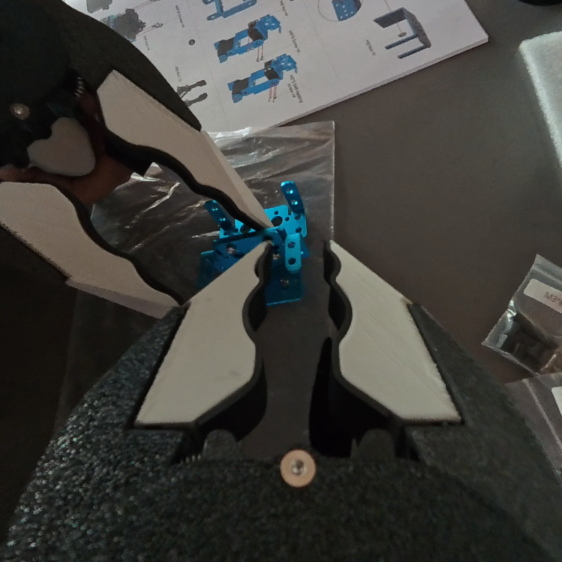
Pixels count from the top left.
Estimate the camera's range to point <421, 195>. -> Roughly 182 millimetres from the viewpoint.
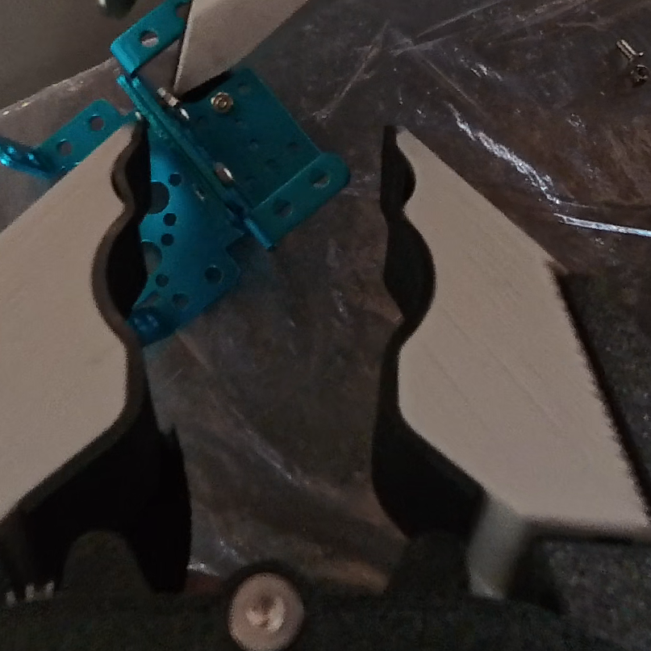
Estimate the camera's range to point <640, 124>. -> Roughly 192 millimetres from the viewpoint.
